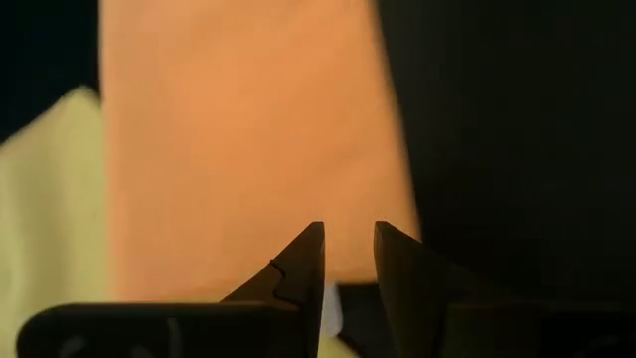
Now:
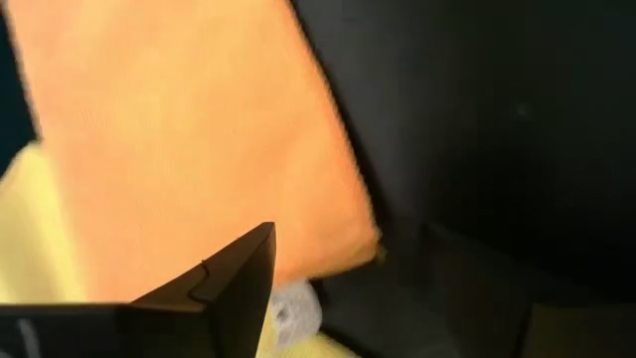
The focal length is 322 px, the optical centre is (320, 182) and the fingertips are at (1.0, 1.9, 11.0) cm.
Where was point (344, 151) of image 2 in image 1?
[401, 170]
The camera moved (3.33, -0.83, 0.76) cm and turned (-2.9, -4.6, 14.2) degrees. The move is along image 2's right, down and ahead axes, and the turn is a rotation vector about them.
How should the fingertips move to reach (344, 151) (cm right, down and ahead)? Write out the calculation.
Match in image 1: (401, 170)
Lens distortion: small
Without the rotation = (401, 170) rotated by (2.9, 4.6, -14.2) degrees = (422, 130)
Parallax in x = 422 - 344 = 78 px
Pixels from centre = 422 - 320 = 102 px
Depth = (focal length * move right - pixels from centre * move ahead) / parallax = (322 * 3.33 - 102 * 0.76) / 78 = (1072.26 - 77.52) / 78 = 994.74 / 78 = 12.8 cm
Right of the camera = (x - centre x) * depth / focal length = (344 - 320) * 12.8 / 322 = 1.0 cm
Down from the camera = (y - centre y) * depth / focal length = (151 - 182) * 12.8 / 322 = -1.2 cm
From the fingertips = (right, down, depth) - fingertips = (1.0, -1.2, 12.8) - (1.0, 1.9, 11.0) = (0.0, -3.1, 1.8) cm
Between the fingers? no
